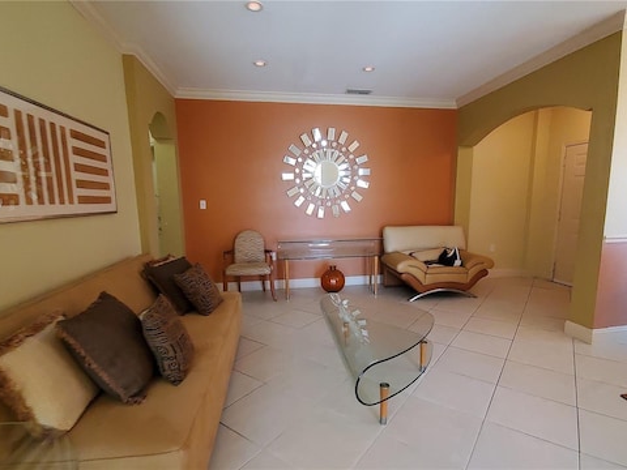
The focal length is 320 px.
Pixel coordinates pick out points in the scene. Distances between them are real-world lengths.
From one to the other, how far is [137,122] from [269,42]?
1.32 m

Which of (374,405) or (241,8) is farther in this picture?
(241,8)

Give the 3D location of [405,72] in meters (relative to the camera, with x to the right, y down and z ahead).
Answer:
(1.00, -1.74, 3.35)

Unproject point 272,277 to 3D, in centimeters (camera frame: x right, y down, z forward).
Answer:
(-50, 53, 406)

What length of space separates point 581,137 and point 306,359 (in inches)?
174

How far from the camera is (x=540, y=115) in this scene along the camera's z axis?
4.39 meters

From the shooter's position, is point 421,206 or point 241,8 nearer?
point 241,8

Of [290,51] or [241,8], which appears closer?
[241,8]

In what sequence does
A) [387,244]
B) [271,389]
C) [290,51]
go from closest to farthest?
[271,389]
[290,51]
[387,244]

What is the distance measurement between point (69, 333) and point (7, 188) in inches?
30.9

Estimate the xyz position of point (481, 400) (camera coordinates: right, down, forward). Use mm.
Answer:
(1060, 1038, 1938)

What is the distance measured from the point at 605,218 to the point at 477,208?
7.15ft

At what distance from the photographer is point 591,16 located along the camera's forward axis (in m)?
2.22

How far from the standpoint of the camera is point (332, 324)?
2.43 m

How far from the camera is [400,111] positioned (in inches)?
172

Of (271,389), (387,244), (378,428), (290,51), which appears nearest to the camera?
(378,428)

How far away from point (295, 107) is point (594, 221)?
11.4 ft

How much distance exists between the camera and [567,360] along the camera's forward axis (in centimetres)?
234

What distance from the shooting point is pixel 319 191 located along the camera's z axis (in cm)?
437

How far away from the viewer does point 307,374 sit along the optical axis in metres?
2.32

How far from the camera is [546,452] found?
1.52 m

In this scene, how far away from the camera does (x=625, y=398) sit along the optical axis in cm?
187

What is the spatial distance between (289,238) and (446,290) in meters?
2.17
